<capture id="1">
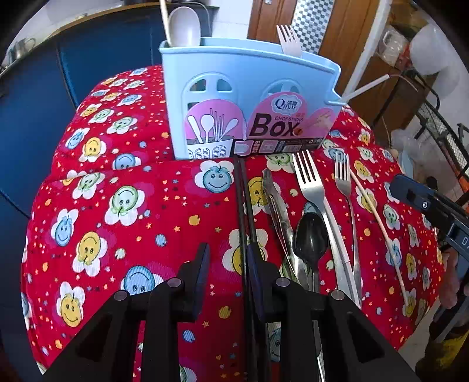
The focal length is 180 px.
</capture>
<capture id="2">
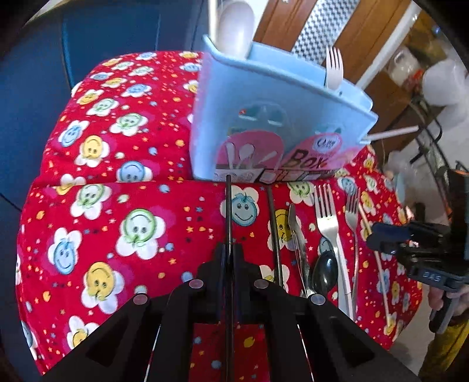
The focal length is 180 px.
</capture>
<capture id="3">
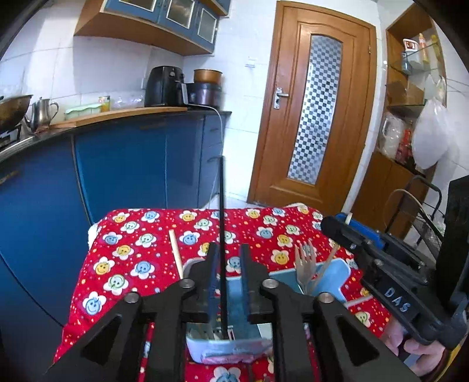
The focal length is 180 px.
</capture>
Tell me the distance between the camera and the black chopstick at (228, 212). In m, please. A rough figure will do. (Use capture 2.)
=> around 0.14 meters
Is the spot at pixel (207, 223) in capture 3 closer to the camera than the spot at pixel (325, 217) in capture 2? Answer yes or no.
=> no
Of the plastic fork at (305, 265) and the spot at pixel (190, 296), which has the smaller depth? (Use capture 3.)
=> the spot at pixel (190, 296)
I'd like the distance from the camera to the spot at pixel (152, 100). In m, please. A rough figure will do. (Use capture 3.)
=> around 0.92 meters
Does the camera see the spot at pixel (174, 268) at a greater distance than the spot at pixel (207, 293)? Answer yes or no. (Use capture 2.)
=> yes
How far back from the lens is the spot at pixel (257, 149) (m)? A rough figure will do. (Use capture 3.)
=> around 1.45 meters
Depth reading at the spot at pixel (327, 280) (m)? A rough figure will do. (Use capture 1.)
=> around 0.12 meters
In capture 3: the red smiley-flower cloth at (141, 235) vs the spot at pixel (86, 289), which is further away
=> the red smiley-flower cloth at (141, 235)
